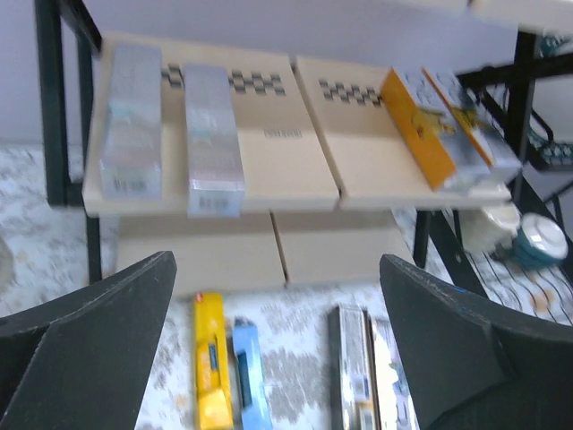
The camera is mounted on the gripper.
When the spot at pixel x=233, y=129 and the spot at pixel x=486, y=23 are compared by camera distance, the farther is the spot at pixel x=486, y=23.
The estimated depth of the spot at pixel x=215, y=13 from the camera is 0.472 m.
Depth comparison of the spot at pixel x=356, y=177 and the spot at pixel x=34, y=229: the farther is the spot at pixel x=34, y=229.
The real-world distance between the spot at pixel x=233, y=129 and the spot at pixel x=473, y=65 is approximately 0.551 m.
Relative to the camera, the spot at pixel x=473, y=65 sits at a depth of 0.635 m.
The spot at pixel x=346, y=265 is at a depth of 0.553 m.
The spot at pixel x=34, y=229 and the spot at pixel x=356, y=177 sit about 0.442 m from each other.
